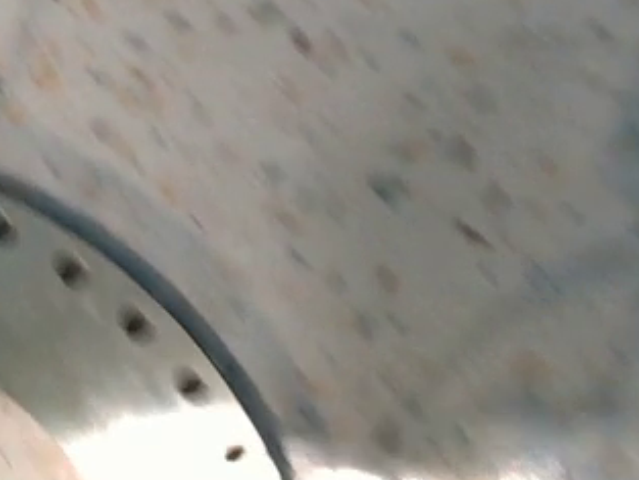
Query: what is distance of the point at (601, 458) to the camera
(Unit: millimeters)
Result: 106 mm
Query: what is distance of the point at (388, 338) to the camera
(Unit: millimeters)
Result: 106 mm
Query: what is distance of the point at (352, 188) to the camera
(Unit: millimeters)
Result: 103 mm
